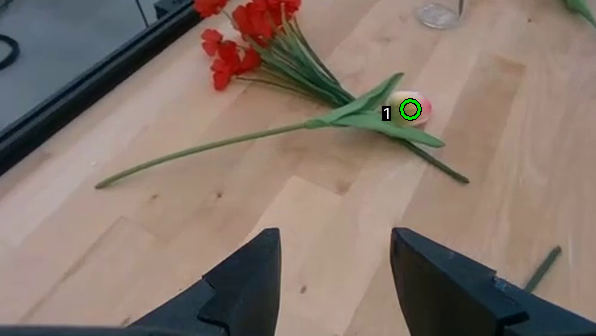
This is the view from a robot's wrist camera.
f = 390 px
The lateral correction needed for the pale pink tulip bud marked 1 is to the right.
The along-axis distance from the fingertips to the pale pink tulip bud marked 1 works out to 24 cm.
